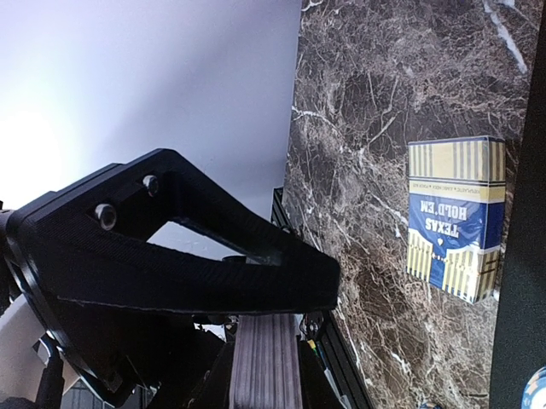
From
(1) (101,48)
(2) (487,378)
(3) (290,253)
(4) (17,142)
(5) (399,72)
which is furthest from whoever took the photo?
(4) (17,142)

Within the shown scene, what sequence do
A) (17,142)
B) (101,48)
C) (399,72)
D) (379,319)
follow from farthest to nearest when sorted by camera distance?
(17,142) > (101,48) > (379,319) > (399,72)

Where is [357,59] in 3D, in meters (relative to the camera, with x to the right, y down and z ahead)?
(0.092, -0.145, 0.257)

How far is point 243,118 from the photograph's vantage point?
50.5cm

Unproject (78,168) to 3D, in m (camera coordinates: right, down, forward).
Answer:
(-0.359, -0.070, 0.480)

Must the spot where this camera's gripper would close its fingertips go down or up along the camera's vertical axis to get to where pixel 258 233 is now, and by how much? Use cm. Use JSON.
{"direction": "up", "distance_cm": 4.4}

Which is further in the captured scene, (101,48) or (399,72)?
(101,48)

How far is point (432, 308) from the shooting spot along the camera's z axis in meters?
0.182

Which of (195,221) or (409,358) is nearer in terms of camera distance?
(195,221)

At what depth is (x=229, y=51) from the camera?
0.433m

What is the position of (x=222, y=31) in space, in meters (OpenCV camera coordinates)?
(-0.069, -0.280, 0.413)

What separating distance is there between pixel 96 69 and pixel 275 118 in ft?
1.087

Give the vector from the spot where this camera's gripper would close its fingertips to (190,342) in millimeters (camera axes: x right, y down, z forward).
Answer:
(-40, 22, 47)

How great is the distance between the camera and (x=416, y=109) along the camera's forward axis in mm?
188

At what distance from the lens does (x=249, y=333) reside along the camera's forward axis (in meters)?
0.077

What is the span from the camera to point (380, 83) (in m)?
0.226

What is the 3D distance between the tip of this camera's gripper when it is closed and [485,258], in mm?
121

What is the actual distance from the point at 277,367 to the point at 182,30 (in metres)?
0.481

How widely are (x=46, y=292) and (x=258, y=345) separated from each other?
0.060m

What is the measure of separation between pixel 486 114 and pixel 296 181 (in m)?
0.351

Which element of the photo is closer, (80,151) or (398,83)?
(398,83)

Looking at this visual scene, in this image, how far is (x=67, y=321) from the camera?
0.069m

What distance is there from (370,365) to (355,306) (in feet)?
0.224

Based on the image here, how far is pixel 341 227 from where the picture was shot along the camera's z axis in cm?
32.5

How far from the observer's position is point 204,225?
93 millimetres

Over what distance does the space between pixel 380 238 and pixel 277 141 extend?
0.340 metres

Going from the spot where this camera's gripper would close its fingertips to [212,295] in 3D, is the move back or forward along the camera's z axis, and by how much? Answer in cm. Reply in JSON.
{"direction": "back", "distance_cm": 3.0}
